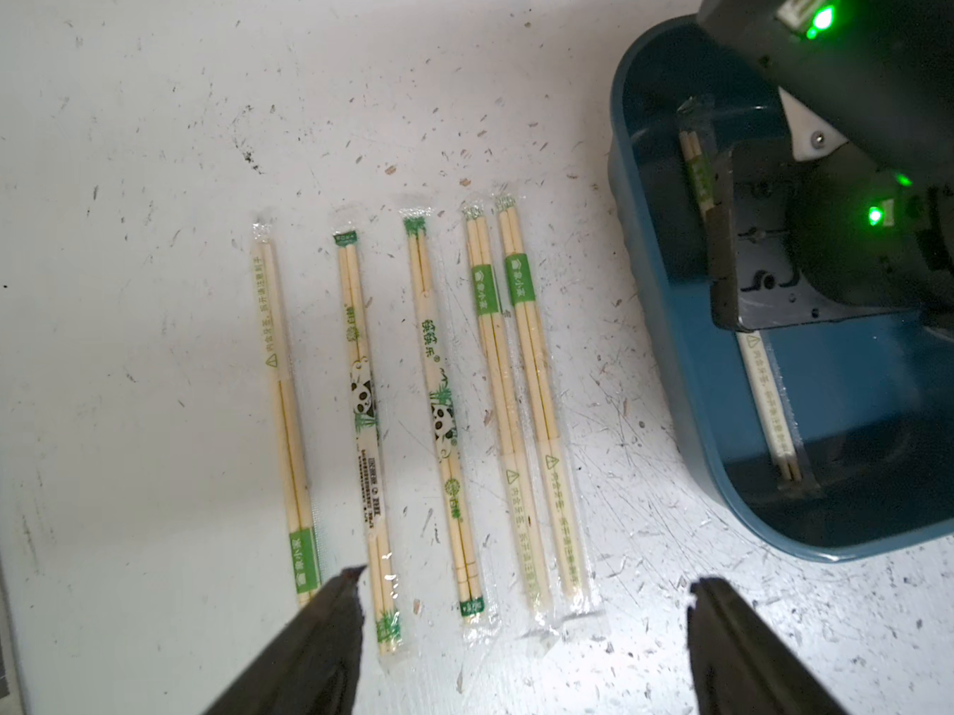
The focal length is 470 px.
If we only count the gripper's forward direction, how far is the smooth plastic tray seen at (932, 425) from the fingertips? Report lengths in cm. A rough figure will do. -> 14cm.
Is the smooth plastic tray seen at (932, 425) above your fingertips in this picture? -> Yes.
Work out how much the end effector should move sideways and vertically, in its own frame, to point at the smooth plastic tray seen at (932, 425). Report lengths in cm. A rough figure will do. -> 22cm to the right, 7cm down.
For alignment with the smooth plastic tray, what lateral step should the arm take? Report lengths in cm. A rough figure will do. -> 22cm to the right.
